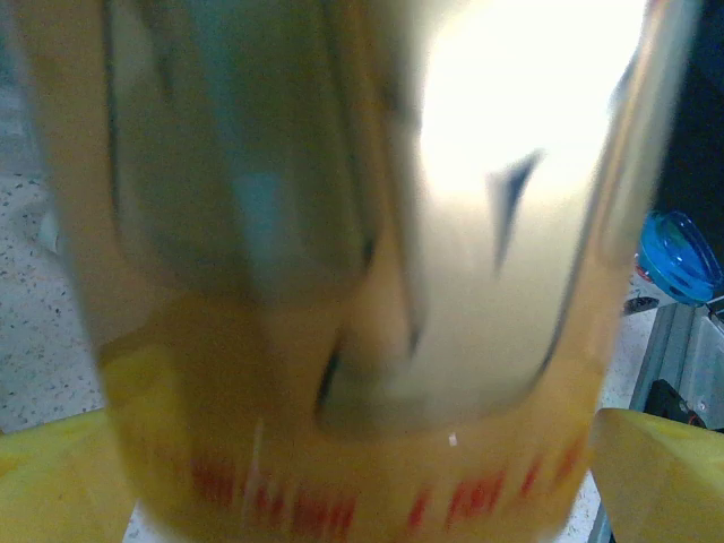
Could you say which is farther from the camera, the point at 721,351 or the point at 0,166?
the point at 721,351

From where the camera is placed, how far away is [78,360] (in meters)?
0.232

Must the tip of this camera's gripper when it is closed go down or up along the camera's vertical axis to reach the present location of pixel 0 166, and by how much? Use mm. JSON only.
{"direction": "up", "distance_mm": 95}

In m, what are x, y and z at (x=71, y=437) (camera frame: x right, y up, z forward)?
(-0.050, -0.029, 0.075)

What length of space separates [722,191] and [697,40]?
0.583ft

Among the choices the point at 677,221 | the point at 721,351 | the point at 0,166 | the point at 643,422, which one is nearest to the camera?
the point at 643,422

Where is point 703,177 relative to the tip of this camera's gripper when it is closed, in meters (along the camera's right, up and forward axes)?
(0.414, 0.149, 0.438)

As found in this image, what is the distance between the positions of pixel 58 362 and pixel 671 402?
1.749 feet

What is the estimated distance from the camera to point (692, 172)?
1.754 ft

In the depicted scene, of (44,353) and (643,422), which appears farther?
(44,353)

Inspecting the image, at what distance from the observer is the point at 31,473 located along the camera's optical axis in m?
0.064

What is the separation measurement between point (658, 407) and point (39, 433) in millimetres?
515

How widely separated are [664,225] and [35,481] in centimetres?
46.4

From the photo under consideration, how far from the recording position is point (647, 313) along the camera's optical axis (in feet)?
1.710

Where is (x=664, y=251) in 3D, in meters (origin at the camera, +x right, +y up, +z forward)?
(0.261, 0.017, 0.375)

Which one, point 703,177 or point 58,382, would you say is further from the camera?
point 703,177

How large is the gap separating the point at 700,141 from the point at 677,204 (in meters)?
0.081

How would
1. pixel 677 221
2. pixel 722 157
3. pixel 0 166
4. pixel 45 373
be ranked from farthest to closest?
pixel 722 157 > pixel 677 221 > pixel 0 166 > pixel 45 373

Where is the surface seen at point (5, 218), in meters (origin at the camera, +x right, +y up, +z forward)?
(-0.202, 0.029, 0.247)

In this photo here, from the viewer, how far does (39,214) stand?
10.08 inches

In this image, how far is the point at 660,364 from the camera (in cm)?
48.5

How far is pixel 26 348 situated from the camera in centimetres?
22.4

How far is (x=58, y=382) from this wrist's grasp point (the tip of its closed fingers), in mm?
206

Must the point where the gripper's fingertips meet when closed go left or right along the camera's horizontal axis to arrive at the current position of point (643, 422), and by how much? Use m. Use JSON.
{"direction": "right", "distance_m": 0.051}

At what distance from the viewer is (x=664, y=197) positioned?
56.6 cm

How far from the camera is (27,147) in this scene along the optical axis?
0.268 metres
